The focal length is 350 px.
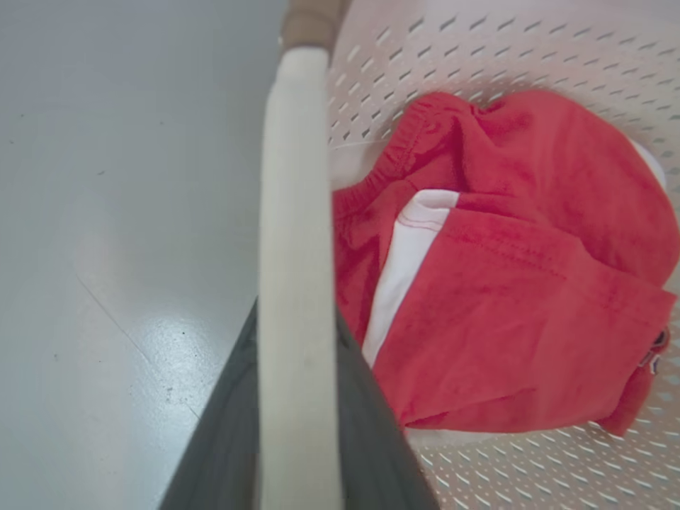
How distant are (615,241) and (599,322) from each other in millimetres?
44

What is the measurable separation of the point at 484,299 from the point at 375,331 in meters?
0.047

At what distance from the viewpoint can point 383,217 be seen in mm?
154

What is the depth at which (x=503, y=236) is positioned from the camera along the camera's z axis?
0.148 meters

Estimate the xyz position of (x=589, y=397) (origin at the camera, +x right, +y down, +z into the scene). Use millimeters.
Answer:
(122, 70, 181)

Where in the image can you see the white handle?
(293, 233)

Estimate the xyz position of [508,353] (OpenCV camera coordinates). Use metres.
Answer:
(0.071, 0.042, 0.155)

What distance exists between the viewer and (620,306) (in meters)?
0.168

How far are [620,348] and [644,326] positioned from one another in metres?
0.015

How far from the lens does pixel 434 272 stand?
0.151 m

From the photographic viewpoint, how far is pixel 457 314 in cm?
15.2

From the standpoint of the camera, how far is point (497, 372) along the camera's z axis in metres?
0.156

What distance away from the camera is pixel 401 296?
15.2cm

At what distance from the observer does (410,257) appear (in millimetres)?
150

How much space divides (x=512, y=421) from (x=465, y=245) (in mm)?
89
